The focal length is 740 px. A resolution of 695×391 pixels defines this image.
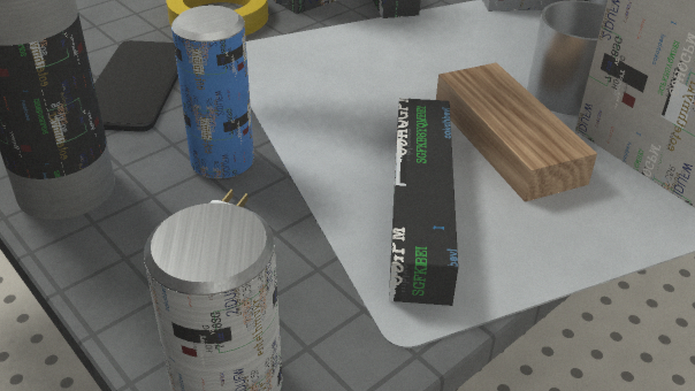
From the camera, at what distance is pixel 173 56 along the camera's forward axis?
74.5 centimetres

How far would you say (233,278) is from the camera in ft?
1.18

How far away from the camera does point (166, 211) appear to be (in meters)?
0.58

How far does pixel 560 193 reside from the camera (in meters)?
0.60

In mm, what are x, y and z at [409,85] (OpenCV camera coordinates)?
(60, -108, 723)

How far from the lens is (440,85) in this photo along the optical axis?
681 millimetres

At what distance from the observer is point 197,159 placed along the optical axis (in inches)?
23.48

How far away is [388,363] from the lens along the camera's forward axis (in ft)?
1.55

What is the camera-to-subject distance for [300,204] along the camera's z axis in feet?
1.93

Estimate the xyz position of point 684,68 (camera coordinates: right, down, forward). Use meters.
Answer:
(0.251, -0.095, 0.551)

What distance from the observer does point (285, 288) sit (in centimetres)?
51.9

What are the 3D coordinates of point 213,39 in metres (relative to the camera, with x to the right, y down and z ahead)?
(-0.095, -0.111, 0.523)
